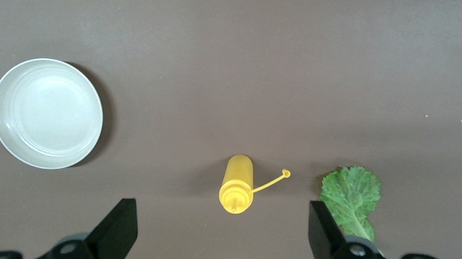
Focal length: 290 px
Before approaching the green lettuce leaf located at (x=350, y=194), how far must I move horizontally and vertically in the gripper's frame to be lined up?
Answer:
right 0.203 m / down 0.150 m
